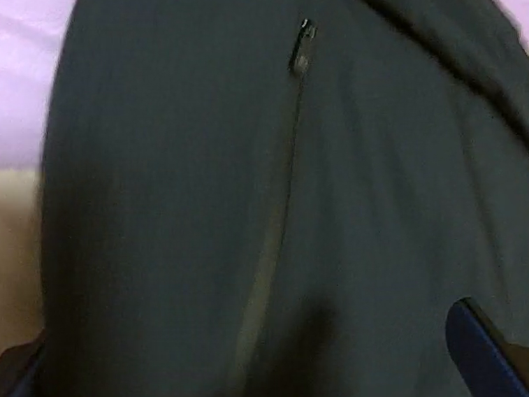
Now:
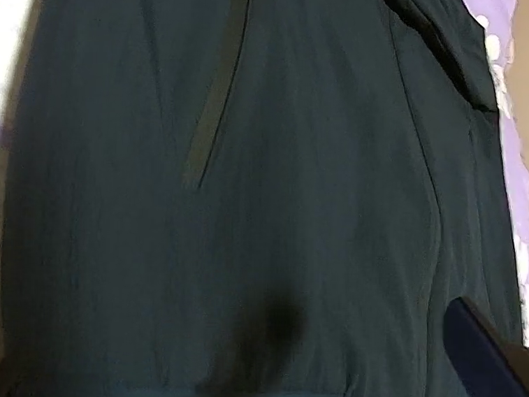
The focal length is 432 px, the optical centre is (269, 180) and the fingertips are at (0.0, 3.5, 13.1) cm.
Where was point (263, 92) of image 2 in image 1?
[320, 253]
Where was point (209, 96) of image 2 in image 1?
[259, 281]
